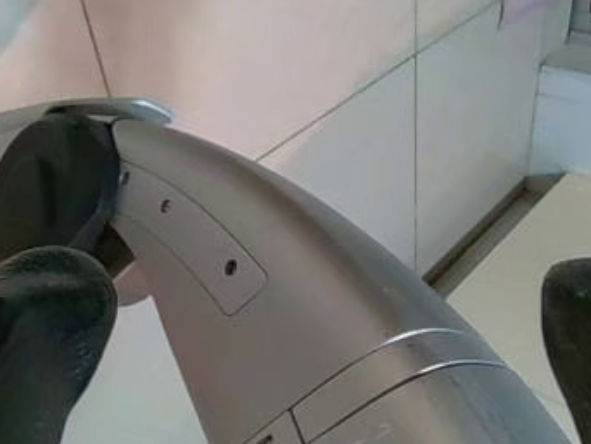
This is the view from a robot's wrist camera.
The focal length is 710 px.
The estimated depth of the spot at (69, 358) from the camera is 8.8 centimeters.
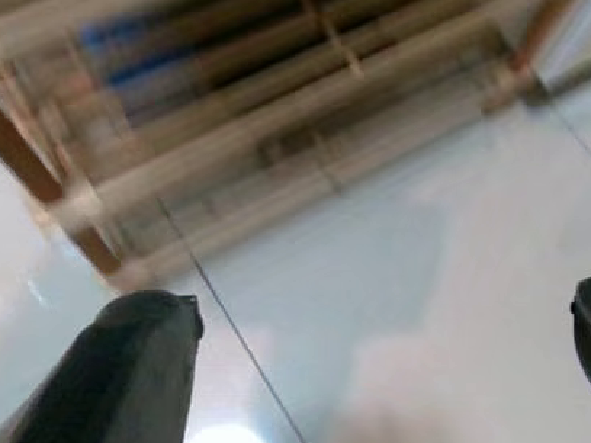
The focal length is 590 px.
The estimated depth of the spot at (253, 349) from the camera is 70.7 centimeters.
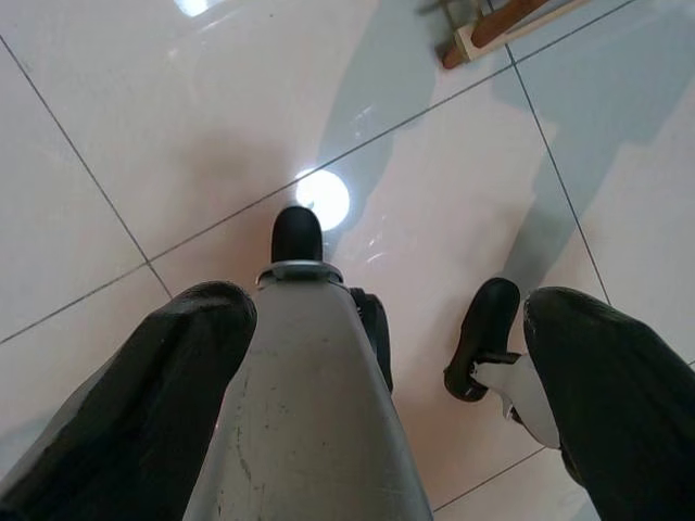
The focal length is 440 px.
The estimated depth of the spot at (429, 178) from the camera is 62.8 centimeters.
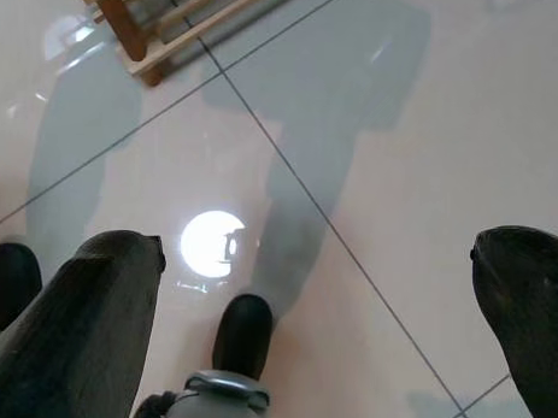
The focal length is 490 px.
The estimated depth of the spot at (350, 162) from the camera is 65.5 centimeters.
